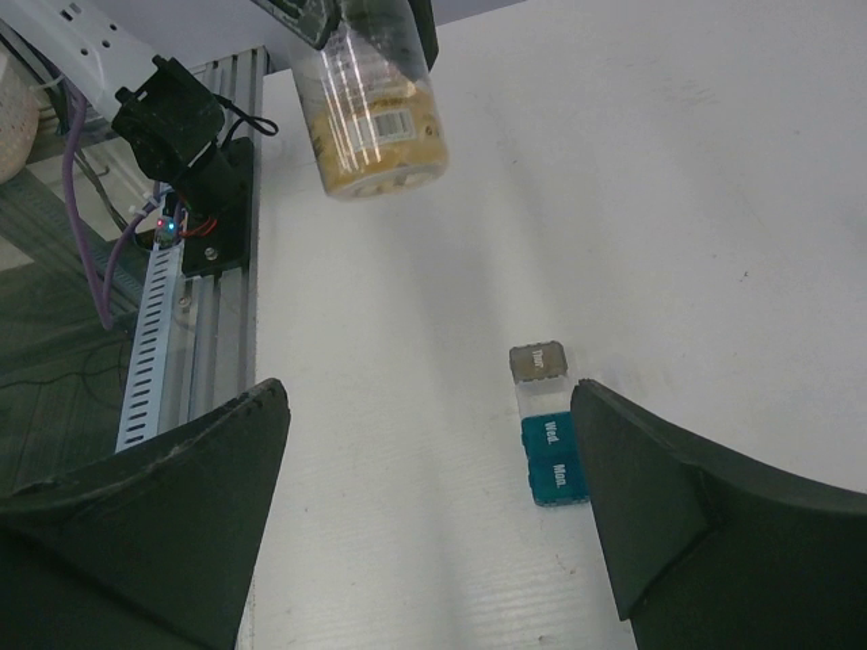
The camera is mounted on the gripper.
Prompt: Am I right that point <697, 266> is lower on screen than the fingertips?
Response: No.

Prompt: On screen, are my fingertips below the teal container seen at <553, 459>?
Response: No.

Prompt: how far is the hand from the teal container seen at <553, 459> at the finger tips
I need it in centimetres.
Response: The straight-line distance between the gripper tips and the teal container seen at <553, 459> is 22.1 cm.

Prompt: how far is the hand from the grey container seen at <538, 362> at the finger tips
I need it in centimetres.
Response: The straight-line distance between the gripper tips and the grey container seen at <538, 362> is 24.6 cm.

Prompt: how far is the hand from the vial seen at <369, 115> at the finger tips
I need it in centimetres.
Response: The straight-line distance between the gripper tips and the vial seen at <369, 115> is 9.9 cm.

